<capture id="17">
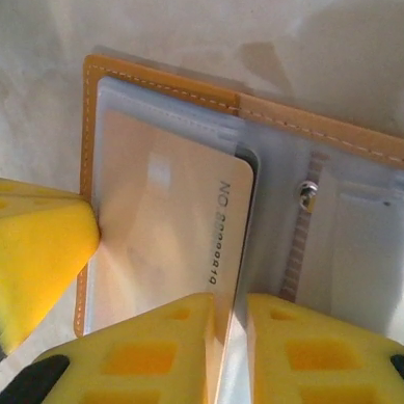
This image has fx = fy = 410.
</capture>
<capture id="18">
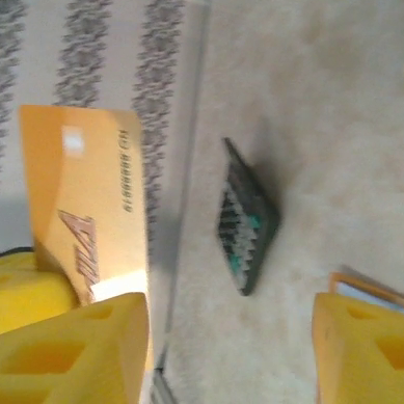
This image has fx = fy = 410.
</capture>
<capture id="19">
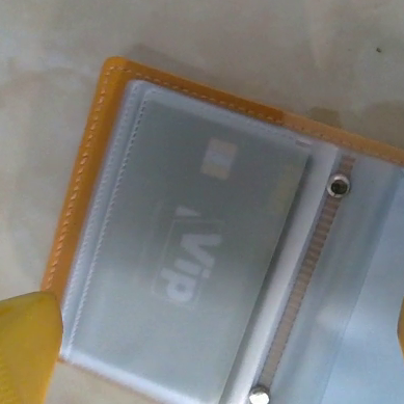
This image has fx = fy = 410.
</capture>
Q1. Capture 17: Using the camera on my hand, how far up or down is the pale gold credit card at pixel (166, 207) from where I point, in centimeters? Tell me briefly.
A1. 1.6 cm up in the wrist view.

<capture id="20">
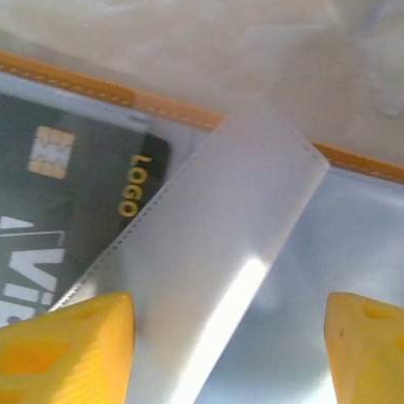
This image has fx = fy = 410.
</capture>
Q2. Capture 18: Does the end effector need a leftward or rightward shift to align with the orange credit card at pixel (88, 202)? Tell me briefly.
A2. Left for the orange credit card at pixel (88, 202).

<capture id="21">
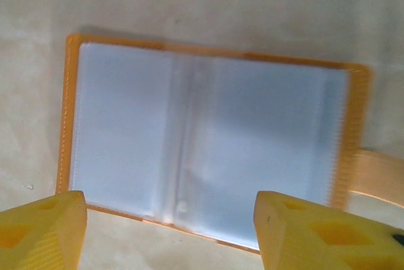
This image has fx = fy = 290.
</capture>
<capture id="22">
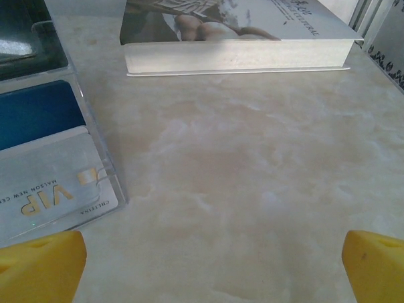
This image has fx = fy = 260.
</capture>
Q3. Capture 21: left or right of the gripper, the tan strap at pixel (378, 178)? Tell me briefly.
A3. Right, that's it.

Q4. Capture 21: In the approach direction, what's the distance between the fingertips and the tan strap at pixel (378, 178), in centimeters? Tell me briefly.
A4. 3.5 cm from the fingertips.

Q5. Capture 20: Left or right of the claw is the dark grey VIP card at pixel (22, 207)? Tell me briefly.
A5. Left, as far as I can tell.

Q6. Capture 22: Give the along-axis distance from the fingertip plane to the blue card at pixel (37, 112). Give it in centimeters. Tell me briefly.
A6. The blue card at pixel (37, 112) is 7.4 cm ahead.

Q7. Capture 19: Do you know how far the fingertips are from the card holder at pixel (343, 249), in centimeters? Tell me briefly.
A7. roughly 4.2 cm

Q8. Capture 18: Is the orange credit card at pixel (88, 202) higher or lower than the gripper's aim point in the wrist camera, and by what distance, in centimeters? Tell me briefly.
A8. Around 0.2 cm up, I think.

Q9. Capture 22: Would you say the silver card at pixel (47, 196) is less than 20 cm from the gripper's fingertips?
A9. Yes

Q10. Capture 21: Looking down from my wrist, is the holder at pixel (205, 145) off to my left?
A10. No

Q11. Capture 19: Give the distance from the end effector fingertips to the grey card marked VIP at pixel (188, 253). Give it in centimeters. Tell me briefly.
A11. The fingertips are 3.5 cm from the grey card marked VIP at pixel (188, 253).

